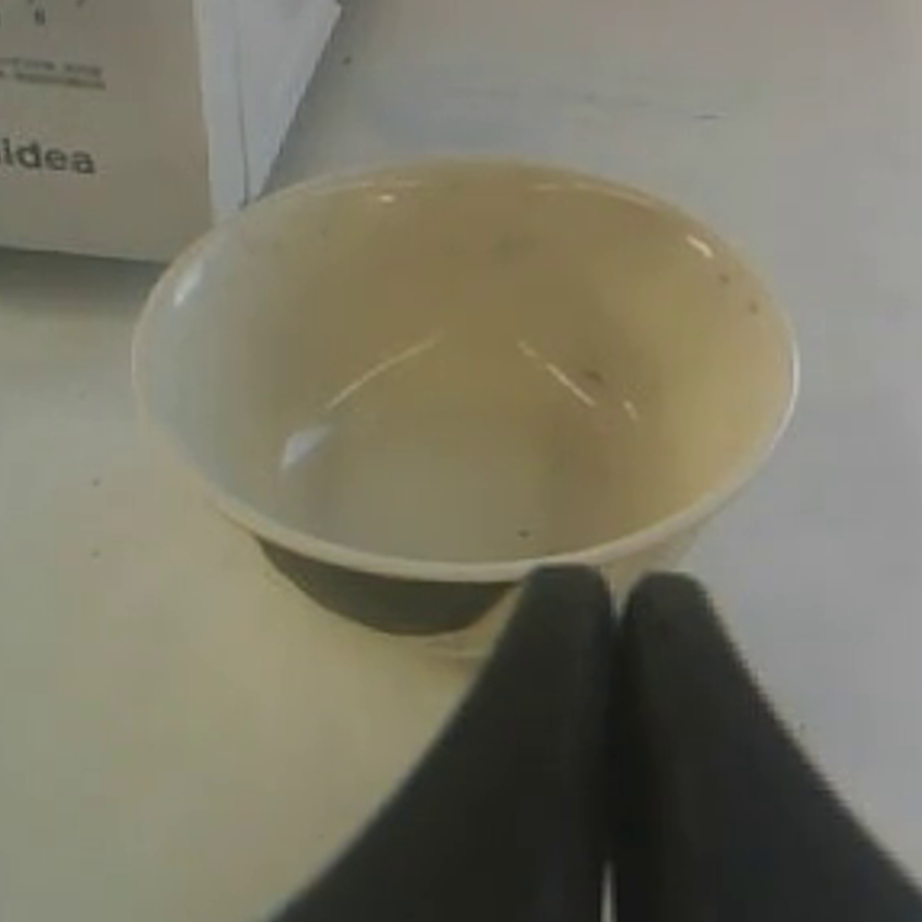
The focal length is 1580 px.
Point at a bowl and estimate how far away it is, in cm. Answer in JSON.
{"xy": [467, 380], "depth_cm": 37.8}
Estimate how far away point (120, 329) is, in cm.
39.1
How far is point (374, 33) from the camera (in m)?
0.521
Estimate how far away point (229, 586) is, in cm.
32.9
